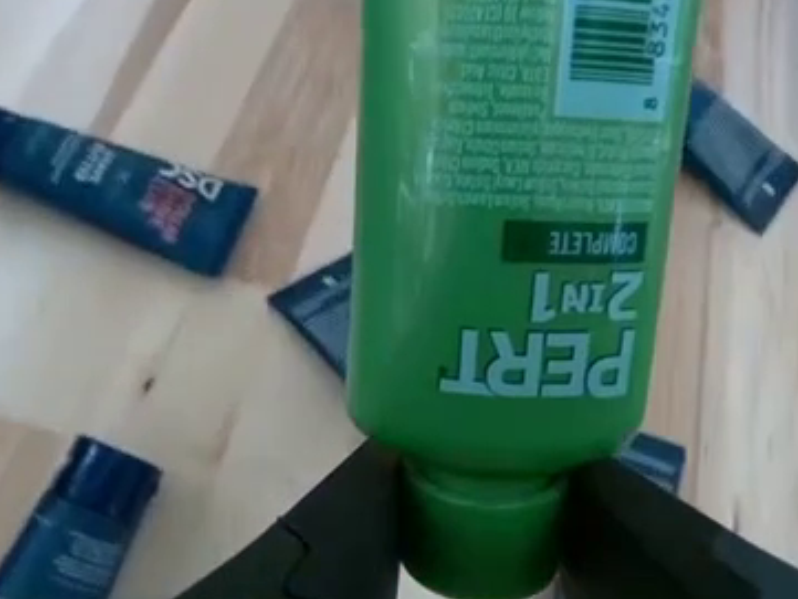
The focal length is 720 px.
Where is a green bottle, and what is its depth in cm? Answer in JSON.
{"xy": [529, 32], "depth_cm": 7.0}
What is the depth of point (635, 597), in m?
0.073
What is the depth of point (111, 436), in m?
0.243
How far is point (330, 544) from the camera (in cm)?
7.0
